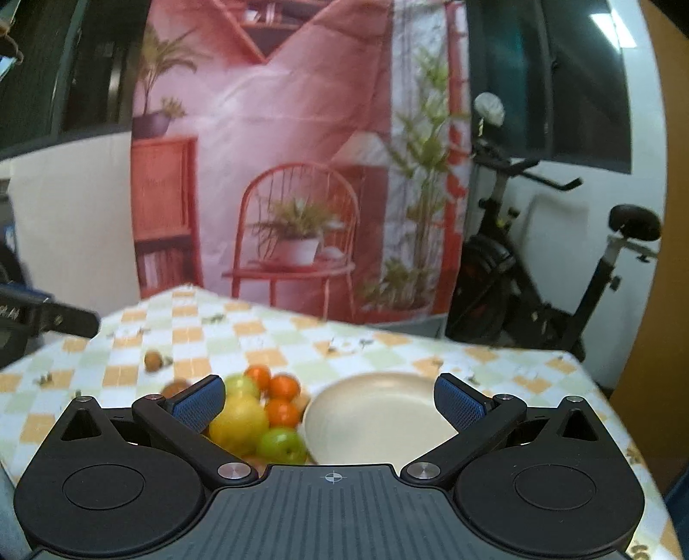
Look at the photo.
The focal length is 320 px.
**Question:** What is the Euclidean distance between the point at 515,172 and the small brown fruit at 153,359?
**Answer:** approx. 113 cm

**Question:** What is the distance between the camera and the small brown fruit at 153,359?
**Answer:** approx. 40 cm

**Question:** So how far is the point at 439,131 from the large yellow fruit at 239,422?
**Answer:** approx. 123 cm

**Question:** What's the range from the camera to the point at 481,178?
**Answer:** approx. 127 cm

**Question:** The point at 310,357 or the point at 432,301, farther from camera?
**Answer:** the point at 432,301

**Question:** I need to know which is nearer the camera, the large yellow fruit at 239,422 or the point at 370,56.
**Answer:** the large yellow fruit at 239,422

**Question:** Does the point at 439,131 or the point at 515,172 sit farther from the camera?
**Answer:** the point at 439,131

**Question:** need distance the point at 432,301 to the point at 481,178
**Answer:** approx. 61 cm

